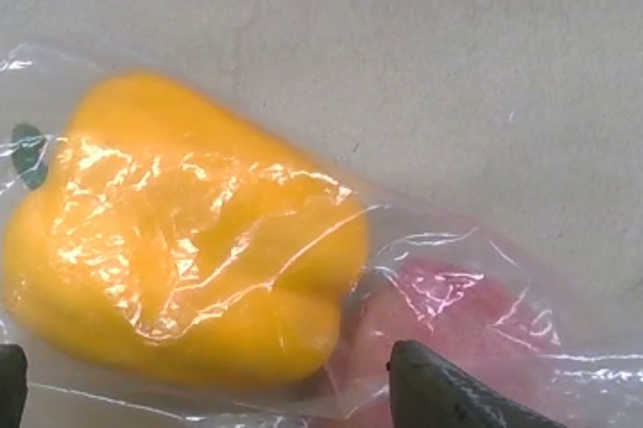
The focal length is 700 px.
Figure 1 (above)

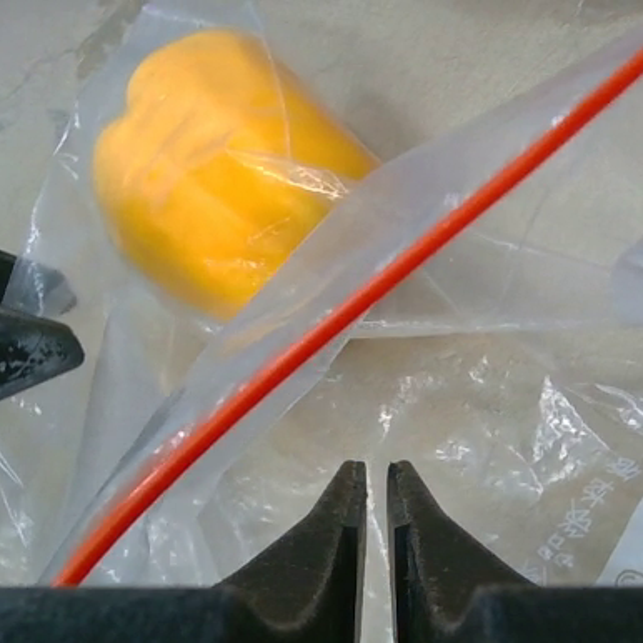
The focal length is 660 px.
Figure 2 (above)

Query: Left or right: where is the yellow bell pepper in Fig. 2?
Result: left
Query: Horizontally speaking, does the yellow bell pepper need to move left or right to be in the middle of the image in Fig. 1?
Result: right
